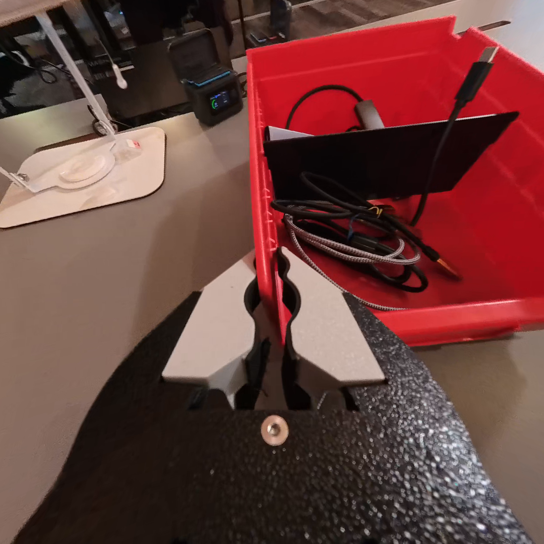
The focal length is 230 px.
Q: Where along the depth axis is pixel (52, 269), counting from the camera?
A: 25.0 cm.
Q: Given pixel (156, 386) and pixel (186, 85), return the one closer to the camera.
A: Pixel (156, 386).
Q: how far away is pixel (435, 57) from the camera in this shot
A: 23.7 cm.
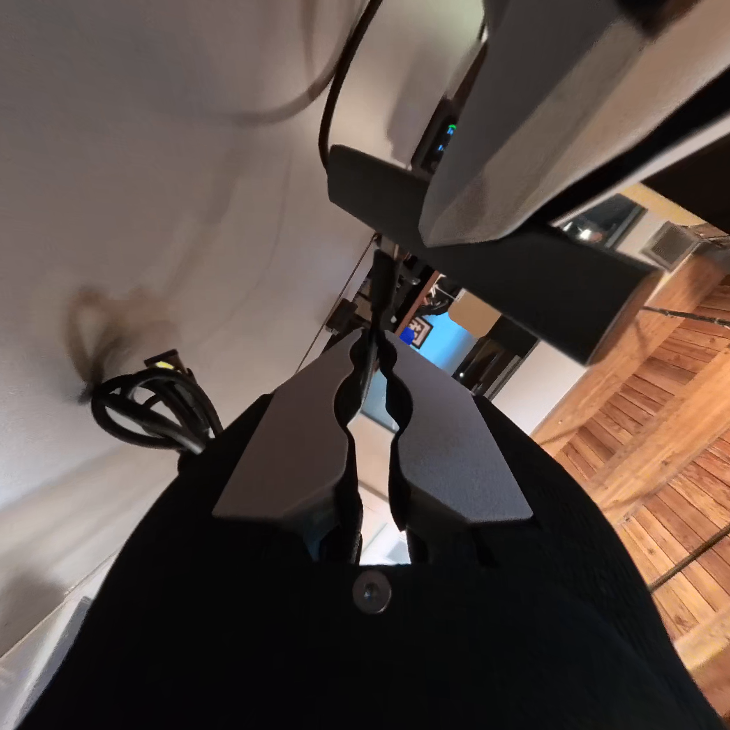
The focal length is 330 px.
Q: Where along the depth axis is pixel (45, 315), counting from the camera?
A: 8.9 cm.
Q: Given pixel (123, 62) and pixel (164, 259), return the one closer to the camera.
A: Pixel (123, 62).
Q: how far away is pixel (692, 418) from the camera in this shot
A: 249.1 cm.
